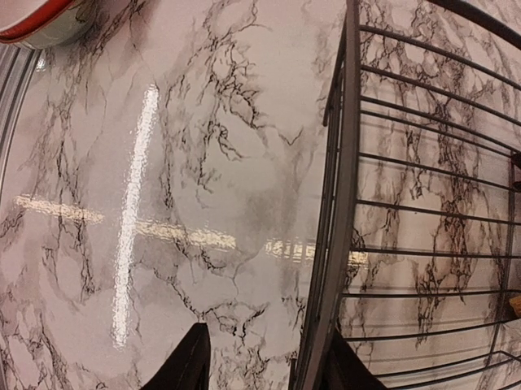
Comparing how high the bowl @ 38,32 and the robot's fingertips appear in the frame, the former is higher.
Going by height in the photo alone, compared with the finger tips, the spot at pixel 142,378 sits lower.
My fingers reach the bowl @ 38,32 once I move 16.4 cm to the left, 13.2 cm up and 12.1 cm forward.
